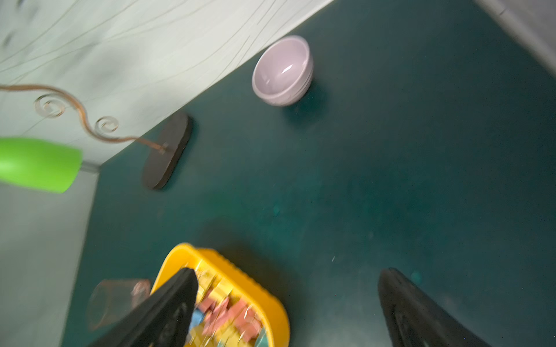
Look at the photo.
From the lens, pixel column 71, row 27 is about 42.3 cm away.
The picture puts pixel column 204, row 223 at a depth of 40.7 cm.
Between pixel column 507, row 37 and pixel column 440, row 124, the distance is 13.7 cm.
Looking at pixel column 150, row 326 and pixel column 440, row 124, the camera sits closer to pixel column 150, row 326.
